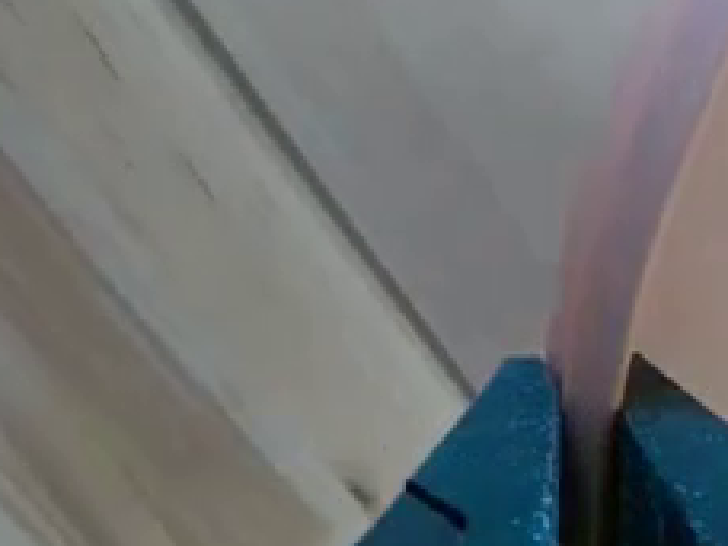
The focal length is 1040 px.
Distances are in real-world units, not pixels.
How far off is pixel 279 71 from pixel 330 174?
0.118ft

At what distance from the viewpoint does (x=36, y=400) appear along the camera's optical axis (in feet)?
1.030

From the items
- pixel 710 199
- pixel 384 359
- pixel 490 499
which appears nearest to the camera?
pixel 490 499

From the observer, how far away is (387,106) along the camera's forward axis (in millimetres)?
332

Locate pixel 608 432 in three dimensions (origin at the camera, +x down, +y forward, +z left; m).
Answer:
(0.014, 0.089, -0.021)

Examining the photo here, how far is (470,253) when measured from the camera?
1.163ft

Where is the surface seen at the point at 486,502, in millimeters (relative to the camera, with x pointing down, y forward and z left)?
(16, 72, -9)

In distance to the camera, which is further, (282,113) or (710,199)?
(282,113)

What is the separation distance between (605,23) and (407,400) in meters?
0.148

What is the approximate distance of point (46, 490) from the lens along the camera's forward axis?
320mm

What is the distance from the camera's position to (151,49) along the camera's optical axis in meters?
0.303

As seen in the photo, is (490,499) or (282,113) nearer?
(490,499)

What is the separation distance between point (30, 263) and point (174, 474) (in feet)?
0.261

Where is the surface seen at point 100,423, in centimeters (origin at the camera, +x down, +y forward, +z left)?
(4.4, 32.2, 7.7)

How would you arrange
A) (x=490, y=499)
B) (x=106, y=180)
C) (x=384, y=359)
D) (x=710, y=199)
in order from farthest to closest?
(x=384, y=359), (x=106, y=180), (x=710, y=199), (x=490, y=499)

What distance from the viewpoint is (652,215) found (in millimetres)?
87

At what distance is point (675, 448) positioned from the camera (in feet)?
0.260

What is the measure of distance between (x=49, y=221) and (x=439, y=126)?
0.406ft

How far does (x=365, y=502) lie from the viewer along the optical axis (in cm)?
36.0

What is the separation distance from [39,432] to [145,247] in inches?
2.43

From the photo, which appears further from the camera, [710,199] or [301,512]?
[301,512]

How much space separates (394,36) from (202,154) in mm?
71

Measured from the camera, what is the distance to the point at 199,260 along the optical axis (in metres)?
0.322
